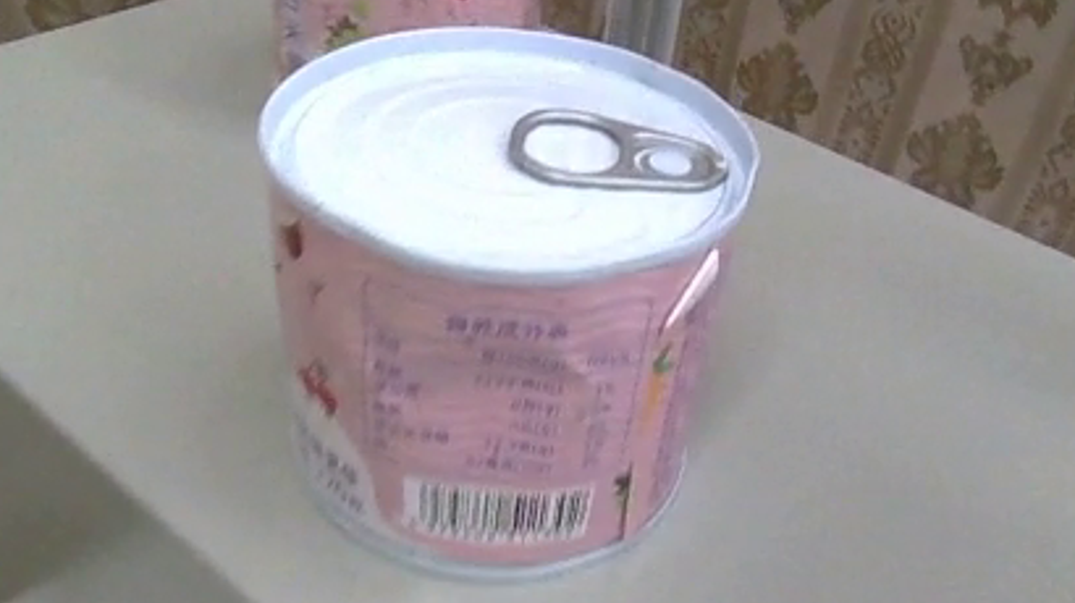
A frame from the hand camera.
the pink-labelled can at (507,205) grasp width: 7 centimeters
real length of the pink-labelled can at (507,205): 10 centimeters
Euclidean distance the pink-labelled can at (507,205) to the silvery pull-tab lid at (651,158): 3 centimeters
